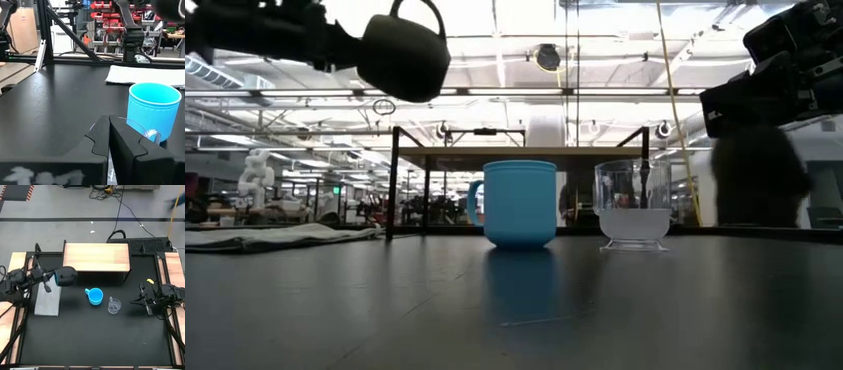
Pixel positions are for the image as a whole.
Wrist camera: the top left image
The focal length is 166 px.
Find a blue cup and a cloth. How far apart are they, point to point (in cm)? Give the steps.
Blue cup: pixel (153, 111), depth ≈ 26.1 cm
Cloth: pixel (152, 76), depth ≈ 58.0 cm
Offset in the image plane ≈ 14.5 cm
Depth offset = 58.0 - 26.1 = 31.9 cm
Total distance = √(offset in the image plane² + depth offset²) = √(14.5² + 31.9²) = 35.0 cm
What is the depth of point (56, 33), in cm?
344.3
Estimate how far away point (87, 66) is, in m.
0.73
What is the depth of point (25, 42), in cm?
374.6
